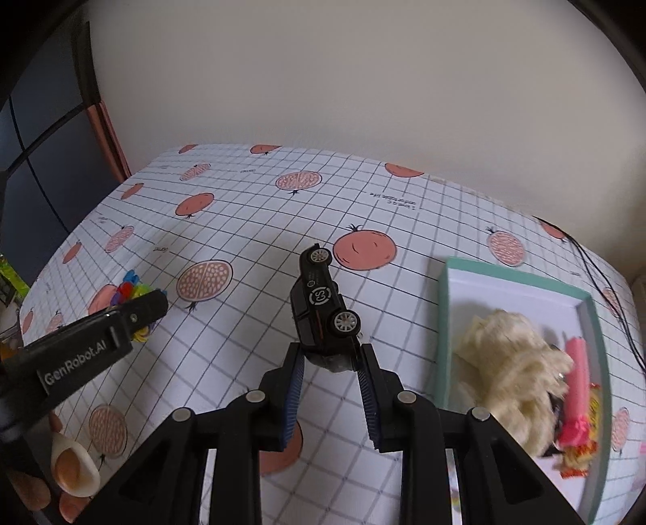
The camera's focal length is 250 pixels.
- 10 millimetres of clearance, enough for the black toy car? (Y/N)
- N
- How far is the cream fluffy cloth from me, looking through this camera? No need to be exact. Say it as you would aloud.
- one hundred thirteen millimetres
